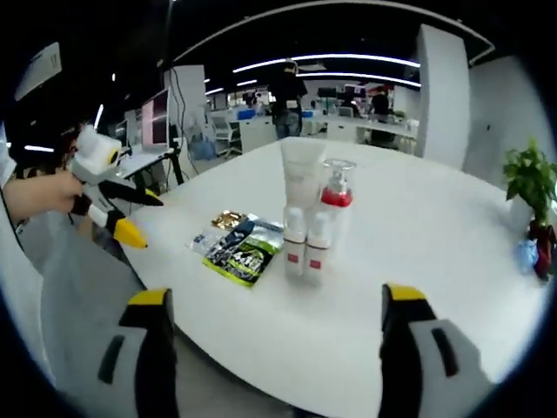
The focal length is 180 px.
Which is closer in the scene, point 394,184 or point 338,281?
point 338,281

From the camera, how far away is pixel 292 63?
1.82m

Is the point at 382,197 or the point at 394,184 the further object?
the point at 394,184

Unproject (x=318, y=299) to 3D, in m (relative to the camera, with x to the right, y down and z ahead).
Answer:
(0.059, 0.127, 0.227)

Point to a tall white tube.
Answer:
(301, 178)

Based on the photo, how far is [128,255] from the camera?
307 millimetres

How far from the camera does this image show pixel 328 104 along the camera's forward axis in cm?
425.1

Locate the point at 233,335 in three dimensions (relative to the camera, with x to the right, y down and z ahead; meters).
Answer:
(-0.055, 0.163, 0.186)

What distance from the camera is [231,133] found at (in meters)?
3.17

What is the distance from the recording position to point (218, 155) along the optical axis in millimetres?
3487

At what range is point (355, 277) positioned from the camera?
0.820 feet

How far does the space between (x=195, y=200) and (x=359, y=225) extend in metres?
0.45

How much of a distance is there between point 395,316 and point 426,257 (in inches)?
11.80

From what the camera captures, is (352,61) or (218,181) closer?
(218,181)

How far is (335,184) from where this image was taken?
20.8cm

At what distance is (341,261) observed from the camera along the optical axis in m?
0.28

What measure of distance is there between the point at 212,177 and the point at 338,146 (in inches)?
27.15

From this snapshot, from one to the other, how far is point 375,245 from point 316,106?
5174 millimetres

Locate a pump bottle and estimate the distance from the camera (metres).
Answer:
[334, 209], 0.211 metres
